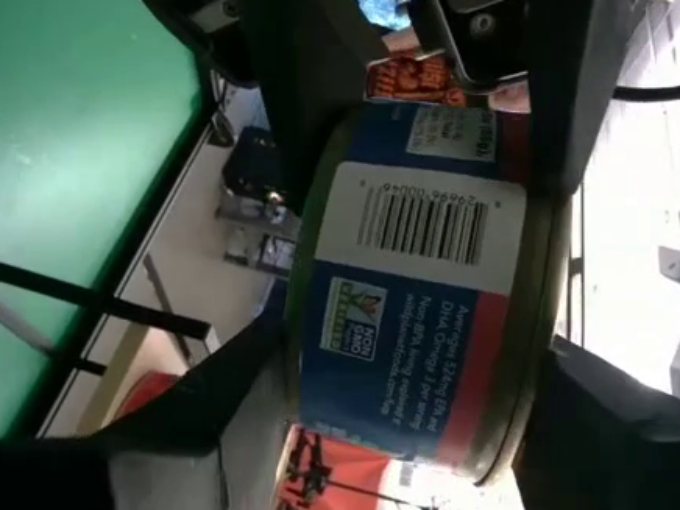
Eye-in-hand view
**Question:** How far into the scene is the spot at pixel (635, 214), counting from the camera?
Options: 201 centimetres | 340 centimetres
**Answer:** 340 centimetres

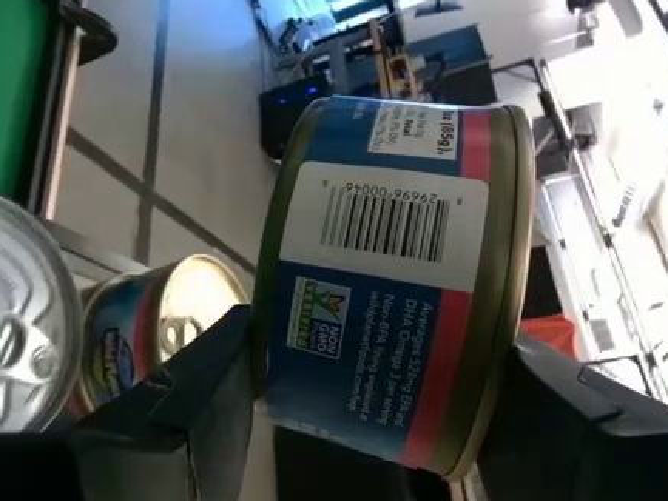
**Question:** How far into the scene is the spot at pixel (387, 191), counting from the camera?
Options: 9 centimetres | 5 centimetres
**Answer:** 9 centimetres

